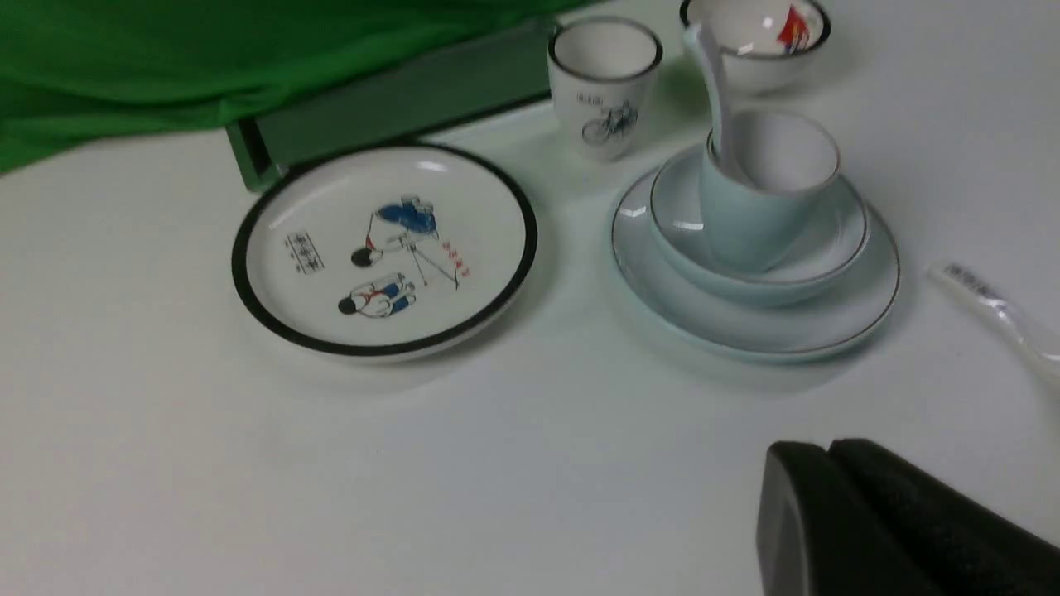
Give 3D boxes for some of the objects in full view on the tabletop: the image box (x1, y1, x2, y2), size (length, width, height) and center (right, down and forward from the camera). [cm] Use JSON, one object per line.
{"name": "white plate with black rim", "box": [232, 145, 537, 362], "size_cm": [17.9, 17.8, 2.4], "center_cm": [-8.9, -3.1, 47.9]}

